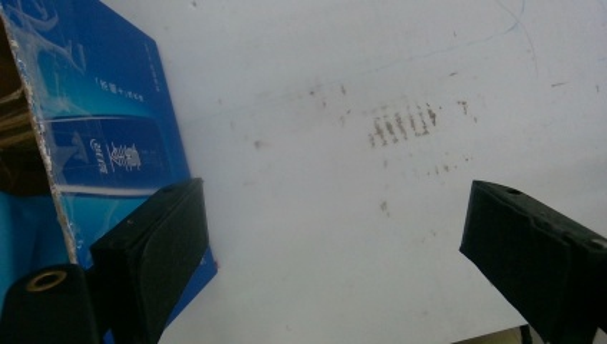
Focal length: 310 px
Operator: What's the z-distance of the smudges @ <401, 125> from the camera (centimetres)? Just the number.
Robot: 31.6
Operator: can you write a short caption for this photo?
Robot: a gripper's two black fingers hover over a marked white surface beside a blue box.
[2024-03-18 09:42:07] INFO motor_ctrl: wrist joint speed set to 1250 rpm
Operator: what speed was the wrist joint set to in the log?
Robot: 1250 rpm
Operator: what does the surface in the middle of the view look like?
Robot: it's a plain white surface with some brownish smudges and faint blue lines on it.
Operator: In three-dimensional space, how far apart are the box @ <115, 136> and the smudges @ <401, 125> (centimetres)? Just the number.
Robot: 25.3
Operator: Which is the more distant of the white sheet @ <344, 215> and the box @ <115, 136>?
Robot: white sheet
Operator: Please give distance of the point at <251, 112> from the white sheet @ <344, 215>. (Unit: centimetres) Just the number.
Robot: 14.3
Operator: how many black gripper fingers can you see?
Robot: two
